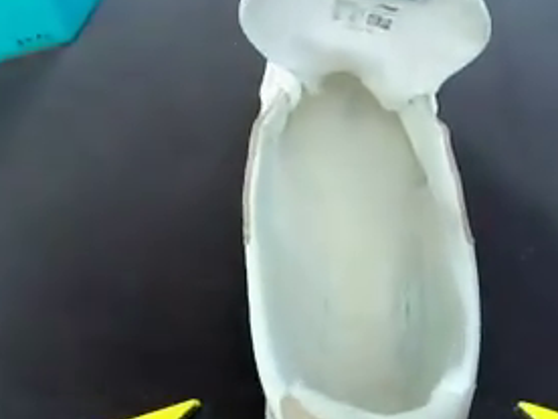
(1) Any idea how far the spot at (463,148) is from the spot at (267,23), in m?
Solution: 0.195 meters
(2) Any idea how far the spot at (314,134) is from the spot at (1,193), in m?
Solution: 0.275 meters
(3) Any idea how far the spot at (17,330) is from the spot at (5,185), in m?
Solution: 0.124 meters
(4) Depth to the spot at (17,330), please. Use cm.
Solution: 24.1 centimeters
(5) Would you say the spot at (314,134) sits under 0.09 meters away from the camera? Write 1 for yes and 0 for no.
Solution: 0
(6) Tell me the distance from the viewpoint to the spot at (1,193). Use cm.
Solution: 29.6 centimeters
